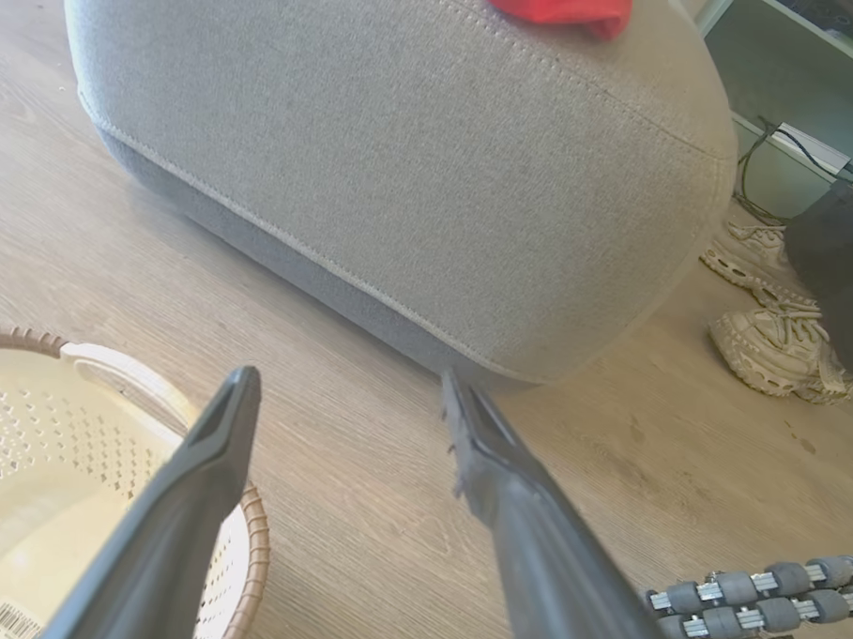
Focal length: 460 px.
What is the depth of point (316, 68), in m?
0.319
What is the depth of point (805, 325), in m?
0.687
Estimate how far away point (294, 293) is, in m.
0.541
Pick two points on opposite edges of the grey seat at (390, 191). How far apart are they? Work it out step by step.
Actual size ≈ 49.5 cm
Edge pixels: (154, 191), (731, 191)
Size in the image = 731 − 154 = 577 px
